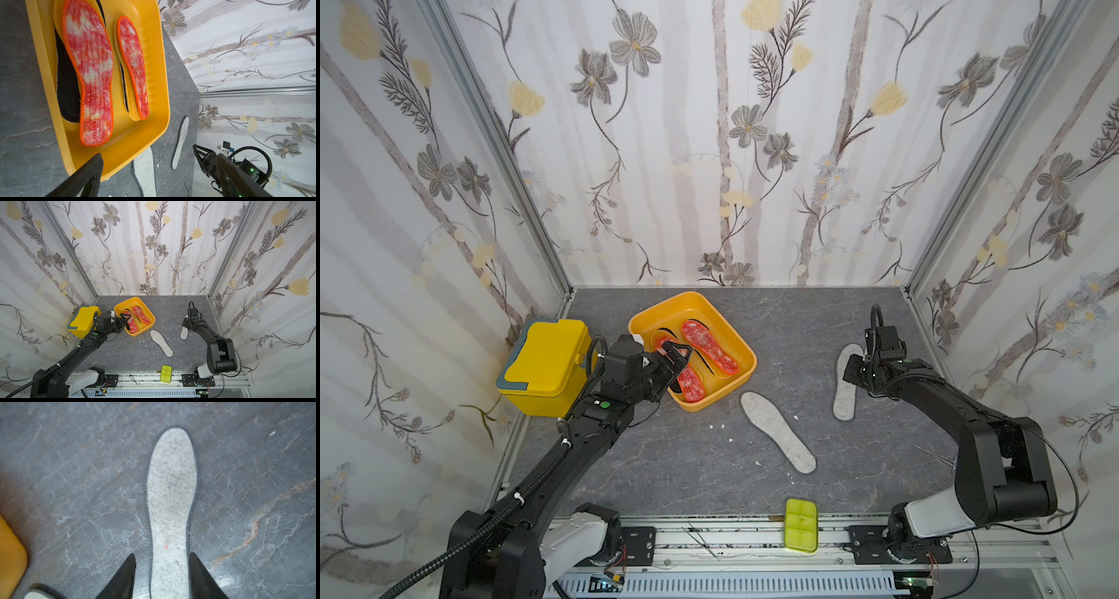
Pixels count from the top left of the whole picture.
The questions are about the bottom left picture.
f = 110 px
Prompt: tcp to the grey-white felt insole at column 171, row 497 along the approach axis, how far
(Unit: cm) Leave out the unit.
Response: 8.5

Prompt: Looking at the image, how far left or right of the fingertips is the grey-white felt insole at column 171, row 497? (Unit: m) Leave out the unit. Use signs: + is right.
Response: 0.014

